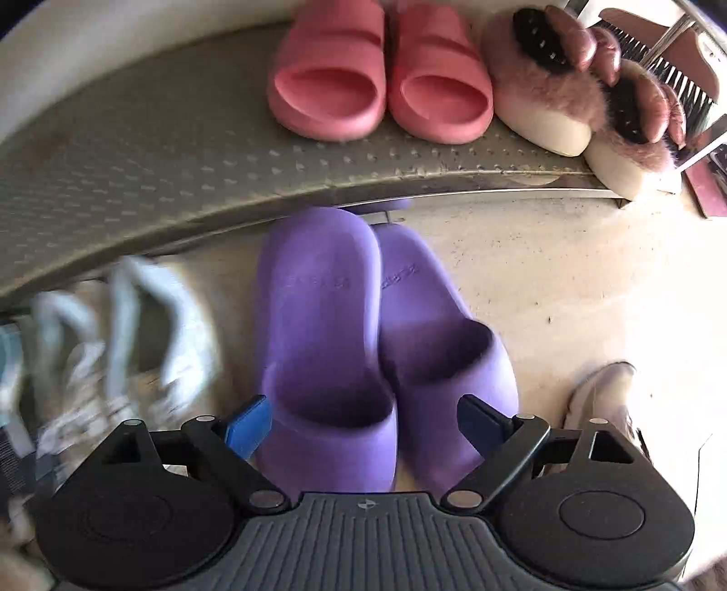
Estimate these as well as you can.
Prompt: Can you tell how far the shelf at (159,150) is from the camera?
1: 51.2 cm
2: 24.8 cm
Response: 2: 24.8 cm

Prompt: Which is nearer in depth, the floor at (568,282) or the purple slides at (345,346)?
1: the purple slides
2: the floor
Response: 1: the purple slides

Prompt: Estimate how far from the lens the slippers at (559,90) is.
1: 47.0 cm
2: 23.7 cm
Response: 2: 23.7 cm

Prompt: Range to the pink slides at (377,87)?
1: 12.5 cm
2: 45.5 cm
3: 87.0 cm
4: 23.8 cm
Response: 4: 23.8 cm

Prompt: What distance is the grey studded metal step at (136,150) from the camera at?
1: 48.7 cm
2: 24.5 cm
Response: 2: 24.5 cm

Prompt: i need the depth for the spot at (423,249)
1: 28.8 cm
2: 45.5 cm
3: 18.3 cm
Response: 1: 28.8 cm

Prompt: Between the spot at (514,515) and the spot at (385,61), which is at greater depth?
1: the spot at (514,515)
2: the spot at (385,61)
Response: 2: the spot at (385,61)

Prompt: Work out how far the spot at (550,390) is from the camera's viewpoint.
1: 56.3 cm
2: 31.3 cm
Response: 2: 31.3 cm

